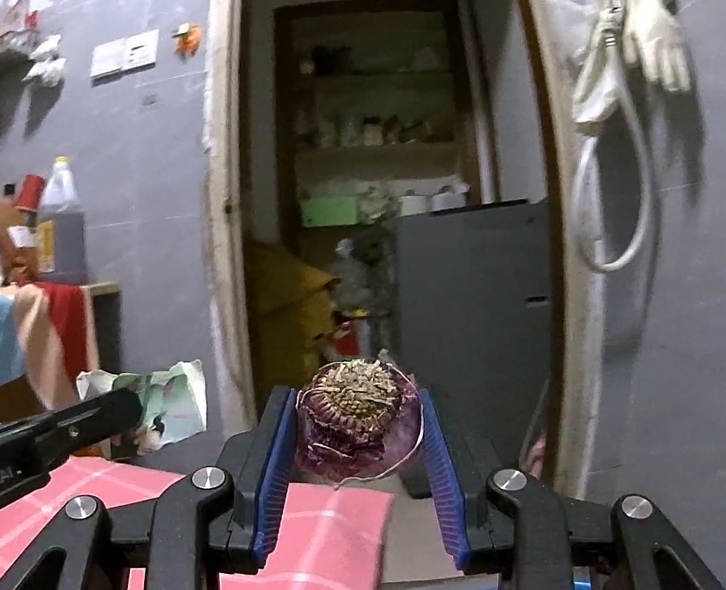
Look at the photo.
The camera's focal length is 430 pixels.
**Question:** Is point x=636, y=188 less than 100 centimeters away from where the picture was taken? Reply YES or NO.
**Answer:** YES.

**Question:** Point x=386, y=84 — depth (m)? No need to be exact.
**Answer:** The camera is 1.99 meters from point x=386, y=84.

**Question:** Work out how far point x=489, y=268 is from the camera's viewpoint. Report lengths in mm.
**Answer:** Depth: 1153 millimeters.

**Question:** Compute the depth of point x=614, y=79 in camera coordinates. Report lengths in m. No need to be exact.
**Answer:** Looks like 0.59 meters.

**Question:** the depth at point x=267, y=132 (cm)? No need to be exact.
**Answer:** It's 196 centimeters away.

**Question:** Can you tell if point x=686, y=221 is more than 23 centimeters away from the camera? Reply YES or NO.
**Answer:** YES.

